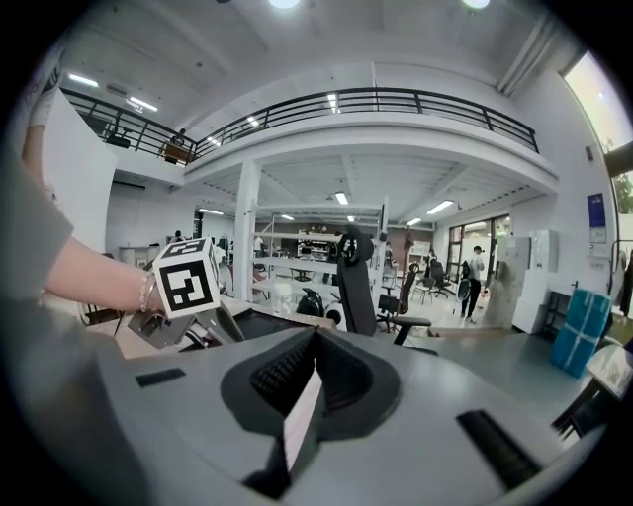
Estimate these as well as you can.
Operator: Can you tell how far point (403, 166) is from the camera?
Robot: Roughly 2.34 meters from the viewpoint.
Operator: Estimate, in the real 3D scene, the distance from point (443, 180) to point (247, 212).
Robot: I'd say 3.75 meters.
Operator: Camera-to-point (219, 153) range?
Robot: About 2.24 meters.
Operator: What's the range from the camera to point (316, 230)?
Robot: It's 5.99 meters away.
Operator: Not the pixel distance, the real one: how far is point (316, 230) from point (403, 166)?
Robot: I get 4.09 meters.
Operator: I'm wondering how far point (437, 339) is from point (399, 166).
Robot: About 2.97 meters apart.
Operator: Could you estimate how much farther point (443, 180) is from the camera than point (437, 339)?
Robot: Roughly 0.68 meters.
